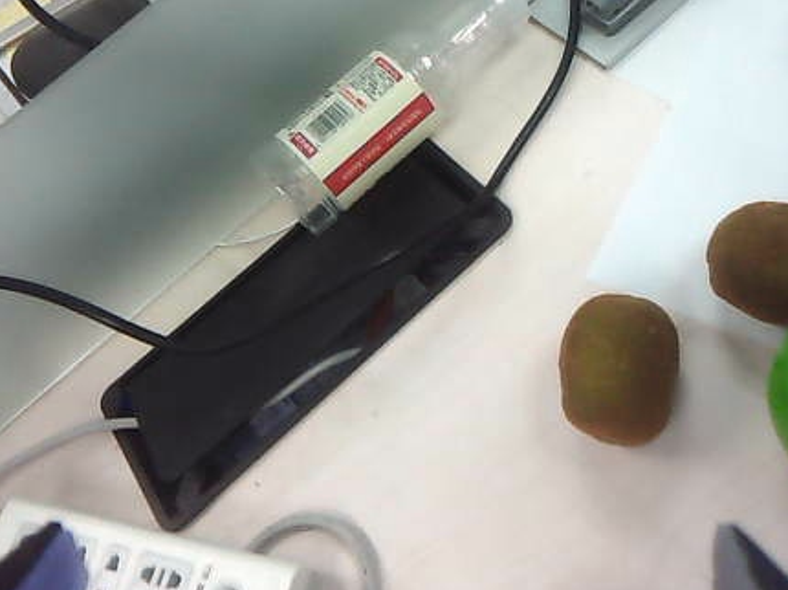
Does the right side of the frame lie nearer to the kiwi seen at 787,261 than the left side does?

yes

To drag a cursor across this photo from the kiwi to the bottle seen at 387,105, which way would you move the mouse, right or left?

left

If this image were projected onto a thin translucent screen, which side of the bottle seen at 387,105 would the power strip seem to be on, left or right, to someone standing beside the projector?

left

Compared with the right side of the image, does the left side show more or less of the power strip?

more

